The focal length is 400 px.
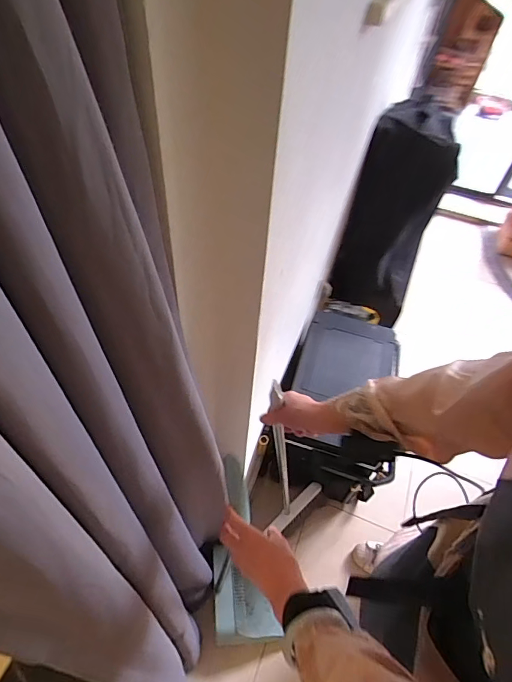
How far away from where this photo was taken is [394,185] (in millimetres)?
1401

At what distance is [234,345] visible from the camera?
949 millimetres

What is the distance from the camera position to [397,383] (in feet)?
1.66

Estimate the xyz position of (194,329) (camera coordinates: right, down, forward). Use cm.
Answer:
(-13.8, -2.5, 90.9)

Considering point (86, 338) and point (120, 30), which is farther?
point (86, 338)

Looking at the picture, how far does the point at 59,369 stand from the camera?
344 mm

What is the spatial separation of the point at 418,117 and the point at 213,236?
94.1cm

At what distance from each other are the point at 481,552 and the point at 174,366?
354mm

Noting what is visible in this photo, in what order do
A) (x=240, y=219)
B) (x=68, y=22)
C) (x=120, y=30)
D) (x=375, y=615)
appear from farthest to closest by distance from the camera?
(x=240, y=219)
(x=375, y=615)
(x=120, y=30)
(x=68, y=22)

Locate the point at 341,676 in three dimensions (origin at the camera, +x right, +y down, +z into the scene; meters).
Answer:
(0.069, 0.272, 0.328)

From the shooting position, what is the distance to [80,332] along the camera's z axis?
357mm

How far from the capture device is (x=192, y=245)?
2.574 ft

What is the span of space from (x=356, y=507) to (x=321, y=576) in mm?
229

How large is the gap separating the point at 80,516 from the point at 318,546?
3.342 ft

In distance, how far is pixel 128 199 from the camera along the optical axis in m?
0.34

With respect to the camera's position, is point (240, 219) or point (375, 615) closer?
point (375, 615)

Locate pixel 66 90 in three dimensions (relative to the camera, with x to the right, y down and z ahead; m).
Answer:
(-0.122, -0.161, 0.261)

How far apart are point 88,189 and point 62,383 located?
0.16 meters

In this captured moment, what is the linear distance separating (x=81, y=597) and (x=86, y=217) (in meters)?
0.35

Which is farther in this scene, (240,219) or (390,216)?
(390,216)

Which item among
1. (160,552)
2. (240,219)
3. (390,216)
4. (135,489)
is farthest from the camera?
(390,216)

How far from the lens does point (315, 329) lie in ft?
4.42

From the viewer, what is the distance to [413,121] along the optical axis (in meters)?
1.28
